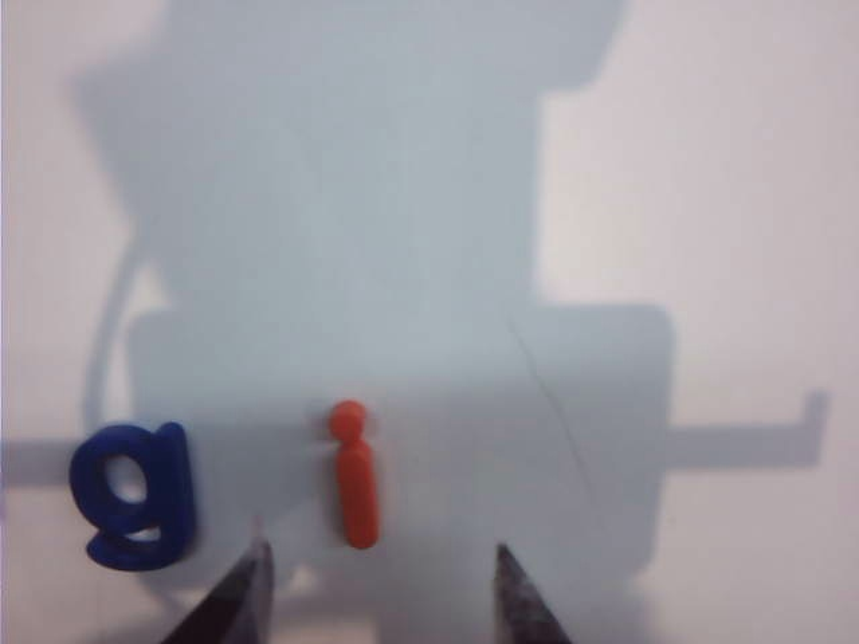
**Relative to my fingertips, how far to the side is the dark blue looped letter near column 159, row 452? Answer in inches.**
2.0 in left

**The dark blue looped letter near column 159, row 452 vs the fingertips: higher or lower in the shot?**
higher

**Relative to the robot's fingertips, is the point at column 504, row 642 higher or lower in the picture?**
lower

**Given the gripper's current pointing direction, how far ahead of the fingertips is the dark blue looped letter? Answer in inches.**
about 1.2 in

